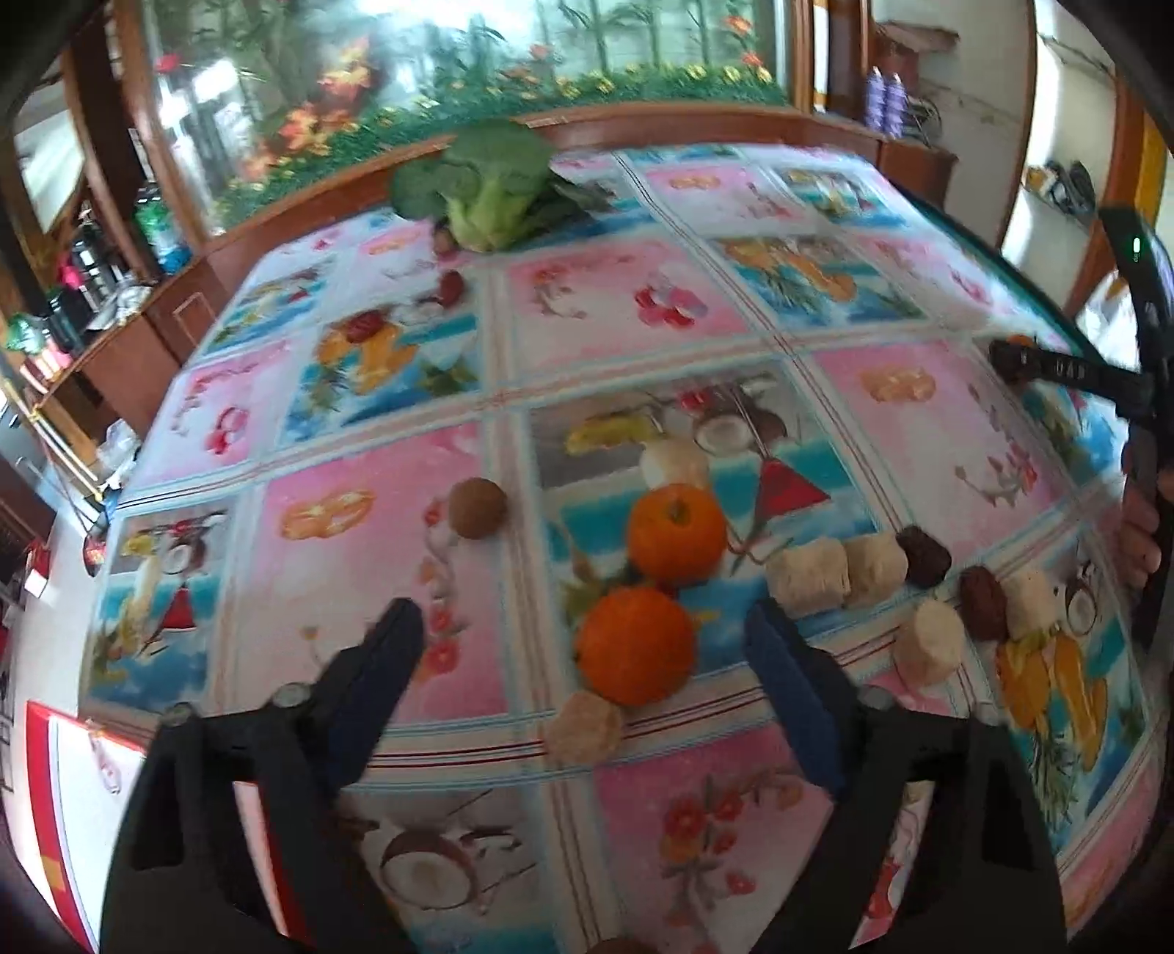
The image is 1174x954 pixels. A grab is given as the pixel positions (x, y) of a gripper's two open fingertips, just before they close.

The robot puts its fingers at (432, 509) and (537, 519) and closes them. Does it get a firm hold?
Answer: Yes

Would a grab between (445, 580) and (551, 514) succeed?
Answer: No

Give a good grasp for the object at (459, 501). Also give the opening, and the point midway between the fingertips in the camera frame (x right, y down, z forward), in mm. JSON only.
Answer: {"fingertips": [[431, 549], [534, 489]], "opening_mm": 45, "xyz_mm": [-37, 13, 164]}

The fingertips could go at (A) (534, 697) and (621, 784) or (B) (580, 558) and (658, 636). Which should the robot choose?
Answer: A

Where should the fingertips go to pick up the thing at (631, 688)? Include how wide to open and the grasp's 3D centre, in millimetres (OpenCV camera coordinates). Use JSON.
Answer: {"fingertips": [[508, 760], [721, 616]], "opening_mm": 78, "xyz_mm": [11, 60, 122]}

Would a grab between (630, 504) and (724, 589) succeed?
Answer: Yes

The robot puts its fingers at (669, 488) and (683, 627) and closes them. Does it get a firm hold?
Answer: No

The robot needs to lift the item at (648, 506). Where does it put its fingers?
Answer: [[596, 554], [751, 537]]

